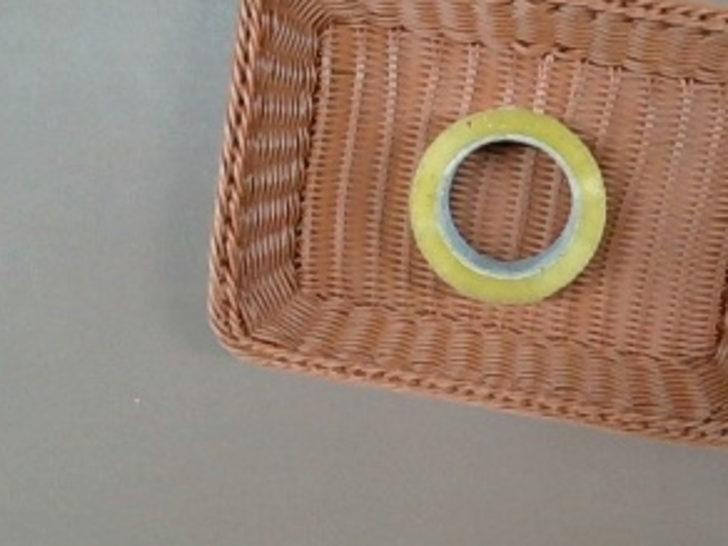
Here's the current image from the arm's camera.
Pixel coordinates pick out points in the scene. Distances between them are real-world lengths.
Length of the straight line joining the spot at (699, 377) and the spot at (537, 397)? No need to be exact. 0.11m.
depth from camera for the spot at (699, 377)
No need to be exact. 0.58m.
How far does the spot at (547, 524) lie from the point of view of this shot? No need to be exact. 0.63m.
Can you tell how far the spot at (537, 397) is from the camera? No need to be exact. 0.56m.
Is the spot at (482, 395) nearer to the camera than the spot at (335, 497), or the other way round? The spot at (482, 395).
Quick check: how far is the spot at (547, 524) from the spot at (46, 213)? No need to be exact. 0.38m.
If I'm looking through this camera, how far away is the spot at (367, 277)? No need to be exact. 0.62m.
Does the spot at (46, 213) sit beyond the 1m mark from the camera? No.
